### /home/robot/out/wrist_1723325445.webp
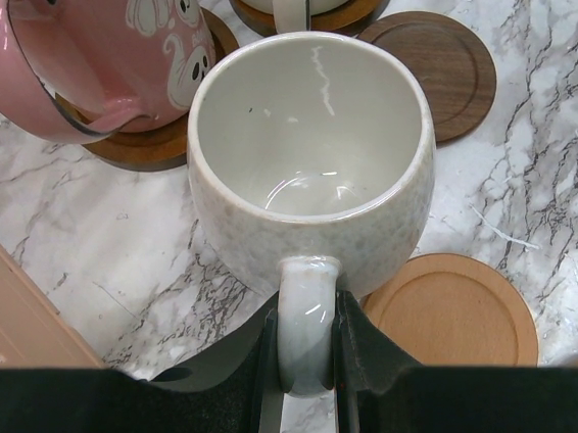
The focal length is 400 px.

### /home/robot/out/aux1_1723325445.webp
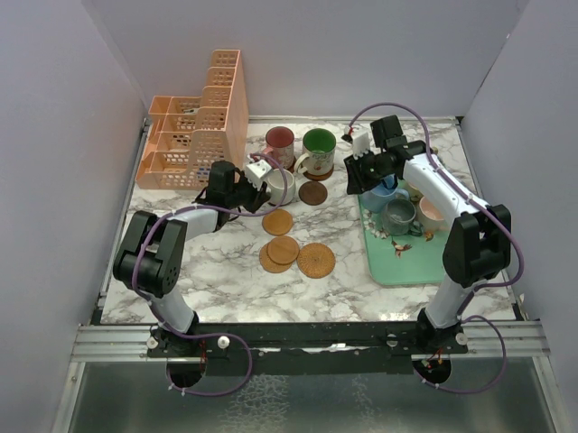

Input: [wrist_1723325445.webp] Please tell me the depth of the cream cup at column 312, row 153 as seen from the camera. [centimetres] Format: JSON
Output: {"result_cm": 17.3}
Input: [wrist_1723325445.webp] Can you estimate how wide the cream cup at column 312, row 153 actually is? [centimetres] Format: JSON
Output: {"result_cm": 8.1}
